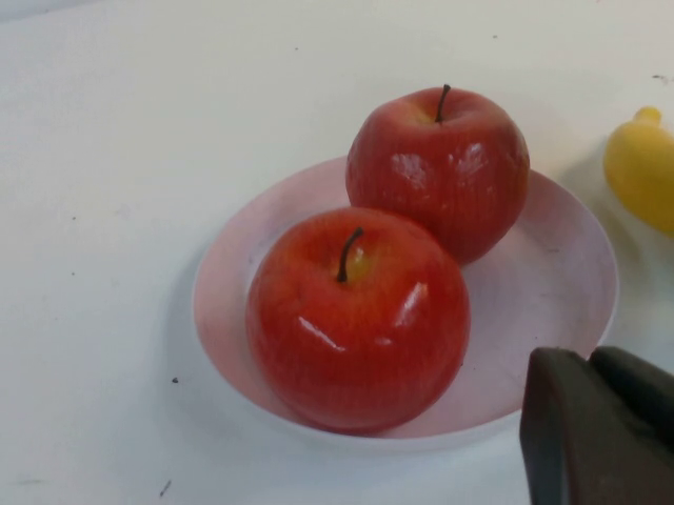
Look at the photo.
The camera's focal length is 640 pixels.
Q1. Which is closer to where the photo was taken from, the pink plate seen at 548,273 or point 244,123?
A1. The pink plate seen at 548,273

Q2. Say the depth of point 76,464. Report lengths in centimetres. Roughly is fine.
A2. ~26 centimetres

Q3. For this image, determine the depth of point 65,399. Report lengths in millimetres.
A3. ~284 millimetres

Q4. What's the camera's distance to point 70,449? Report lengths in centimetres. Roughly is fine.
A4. ~26 centimetres

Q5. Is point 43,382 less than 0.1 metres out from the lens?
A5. No

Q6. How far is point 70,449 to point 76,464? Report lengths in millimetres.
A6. ~8 millimetres

